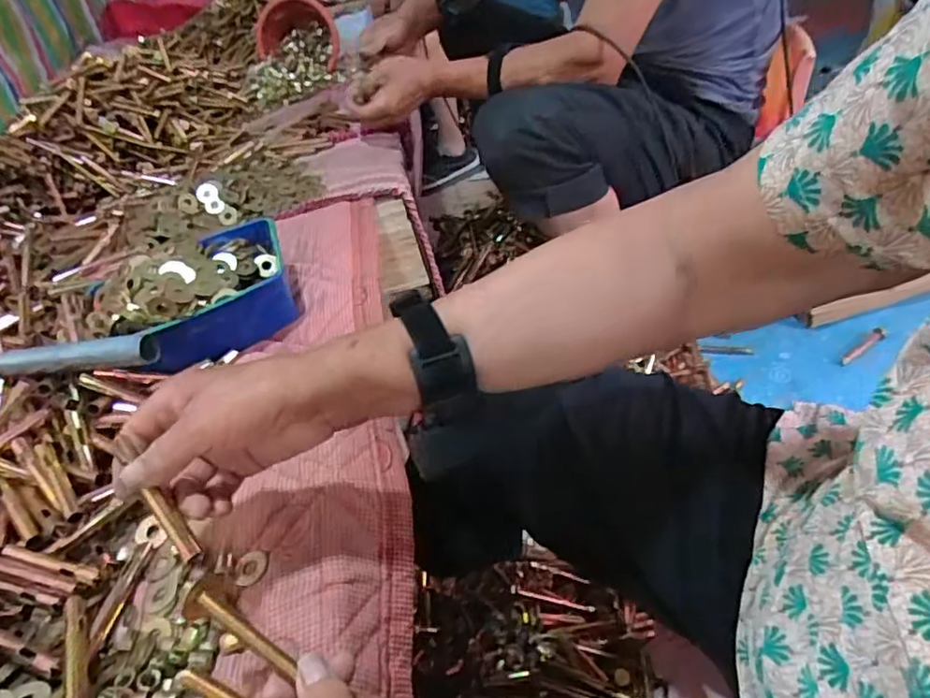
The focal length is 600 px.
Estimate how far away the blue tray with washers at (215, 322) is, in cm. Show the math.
Edge pixels: (134, 370), (299, 310)
True size ≈ 17.5 cm
Size in pixels = sqrt((299 - 134)^2 + (370 - 310)^2) = 176 px
Depth = focal length * true size / size in pixels = 600 * 17.5 / 176 = 59.7 cm
